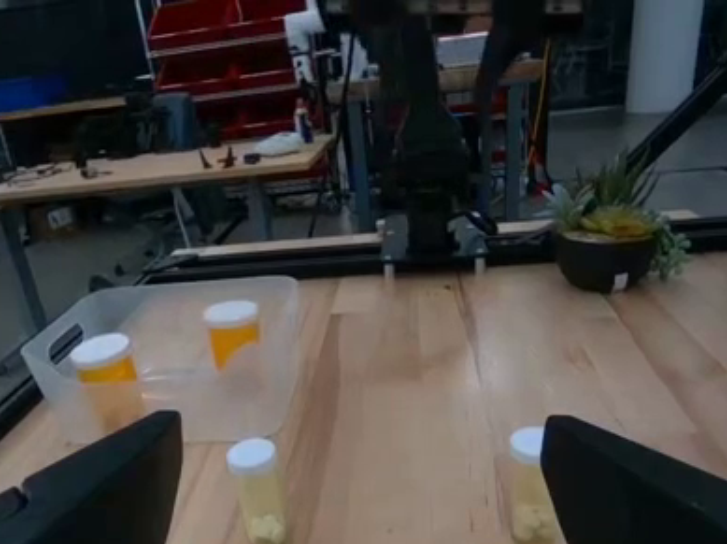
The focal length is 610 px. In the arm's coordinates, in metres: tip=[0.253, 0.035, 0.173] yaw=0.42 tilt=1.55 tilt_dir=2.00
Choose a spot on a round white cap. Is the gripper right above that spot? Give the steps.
Round white cap: pixel (251, 455)
Where the gripper would land: below the picture
Gap right in the picture ≈ -0.063 m
Gap up in the picture ≈ 0.187 m
Picture right, in the arm's axes = (cos(yaw), sin(yaw)) = (cos(0.42), sin(0.42)) = (0.913, 0.408)
Picture up, in the arm's axes = (-sin(yaw), cos(yaw)) = (-0.408, 0.913)
Move = gap right * picture right + gap up * picture up = -0.063 * (0.913, 0.408) + 0.187 * (-0.408, 0.913) = (-0.134, 0.145) m
Target = tip + move = (0.253, 0.035) + (-0.134, 0.145) = (0.119, 0.180) m
Length of the move = sqrt((-0.134)^2 + 0.145^2) = 0.197 m
Lined up (within 0.02 m)? 0.197 >= 0.02, so no
